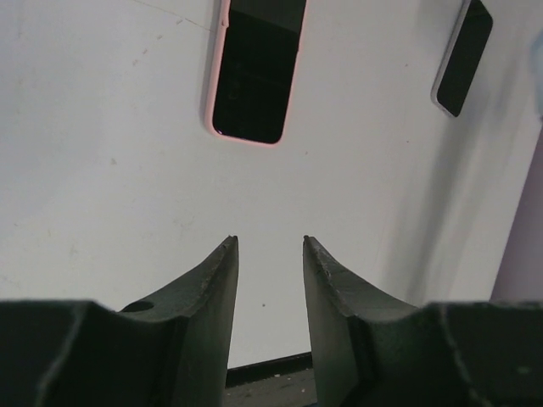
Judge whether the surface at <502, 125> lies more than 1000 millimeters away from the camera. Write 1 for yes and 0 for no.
0
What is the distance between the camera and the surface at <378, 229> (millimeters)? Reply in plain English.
The depth of the surface at <378, 229> is 432 millimeters.
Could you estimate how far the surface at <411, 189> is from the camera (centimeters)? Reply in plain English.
The distance from the camera to the surface at <411, 189> is 45.4 centimeters.
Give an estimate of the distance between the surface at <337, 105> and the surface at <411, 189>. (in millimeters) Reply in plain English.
Taking depth into account, the surface at <337, 105> and the surface at <411, 189> are 181 millimeters apart.
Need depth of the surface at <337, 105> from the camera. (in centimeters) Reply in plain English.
Seen from the camera, the surface at <337, 105> lies at a depth of 34.9 centimeters.
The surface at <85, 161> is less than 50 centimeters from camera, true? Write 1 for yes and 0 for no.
1
